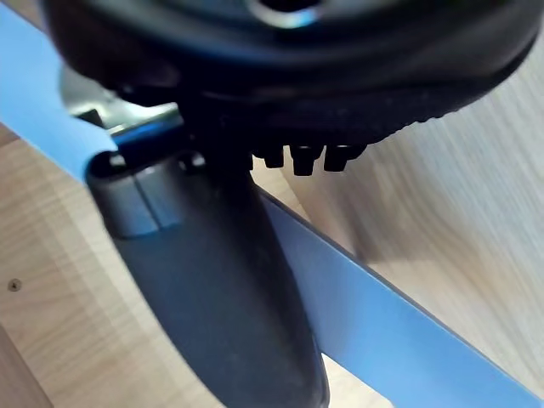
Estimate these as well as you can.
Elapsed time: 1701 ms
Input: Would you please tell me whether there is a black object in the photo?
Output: Yes, there is.
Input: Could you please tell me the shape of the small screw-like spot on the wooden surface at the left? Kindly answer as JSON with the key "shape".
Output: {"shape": "round"}
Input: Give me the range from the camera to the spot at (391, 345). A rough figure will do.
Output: It's 114 mm away.
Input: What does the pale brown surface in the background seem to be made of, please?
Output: Wood or wood-look laminate
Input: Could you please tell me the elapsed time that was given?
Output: The elapsed time given is 1701 ms.
